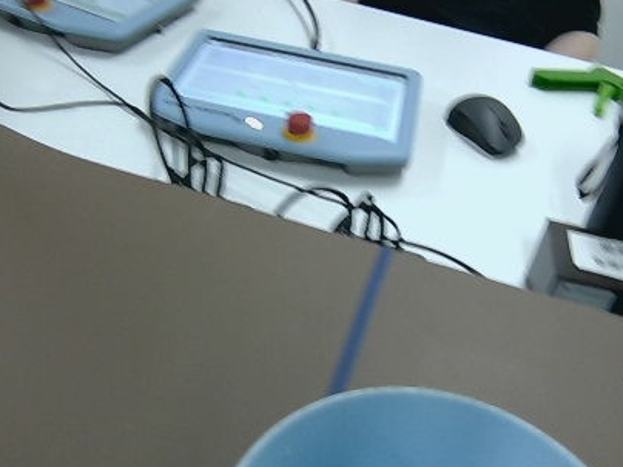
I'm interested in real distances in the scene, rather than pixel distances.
<question>What's the as-the-crow-flies distance from the spot at <71, 356> to the spot at <281, 144>?</question>
<answer>401 mm</answer>
<question>Report the depth value at the spot at <472, 324>.</question>
<answer>503 mm</answer>
<question>What's the distance to the spot at <10, 97> from the camera position?</question>
<answer>829 mm</answer>
<question>Work out how far the spot at <262, 327> is from the camera's viewpoint.</question>
<answer>479 mm</answer>
